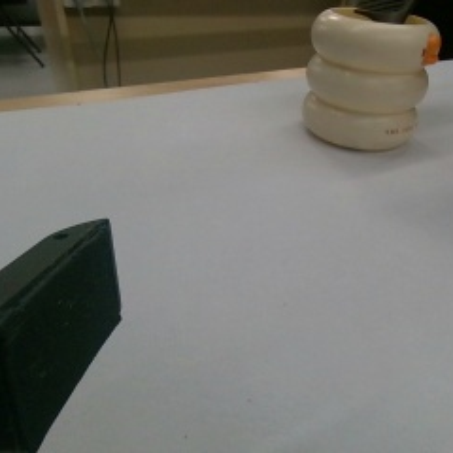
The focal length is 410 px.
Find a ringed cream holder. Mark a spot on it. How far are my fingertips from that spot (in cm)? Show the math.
Where the fingertips would meet: at (310, 254), depth ≈ 11.4 cm
Ringed cream holder: at (365, 68), depth ≈ 30.9 cm
Ahead = object depth - fingertip depth = 30.9 - 11.4 = 19.5 cm
Right of the fingertips ≈ 5.8 cm
Down from the fingertips ≈ -12.7 cm
Distance = sqrt(ahead^2 + right^2 + down^2) = sqrt(19.5^2 + 5.8^2 + (-12.7)^2) = 24.0 cm
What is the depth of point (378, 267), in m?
0.23
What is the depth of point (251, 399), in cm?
15.7
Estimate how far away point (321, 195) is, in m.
0.29
